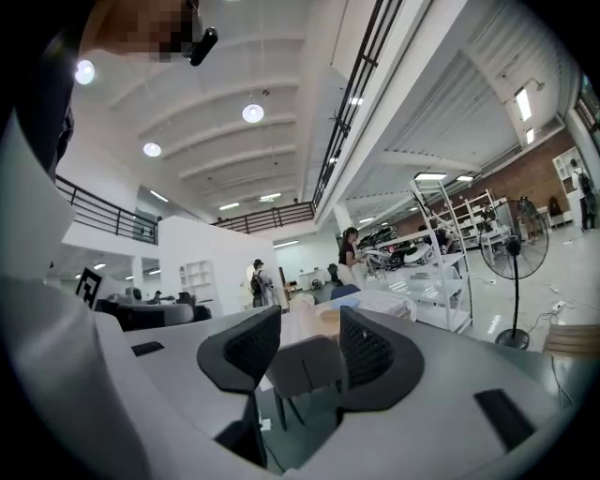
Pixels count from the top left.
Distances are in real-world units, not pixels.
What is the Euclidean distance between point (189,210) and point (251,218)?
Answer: I get 3795 millimeters.
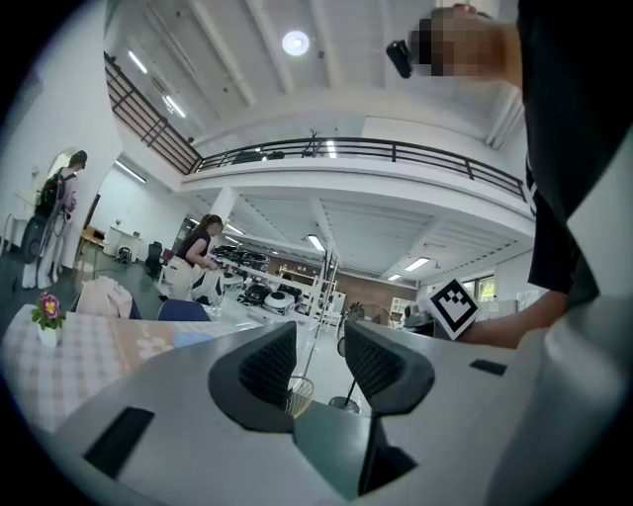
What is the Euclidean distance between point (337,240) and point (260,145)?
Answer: I get 3126 millimeters.
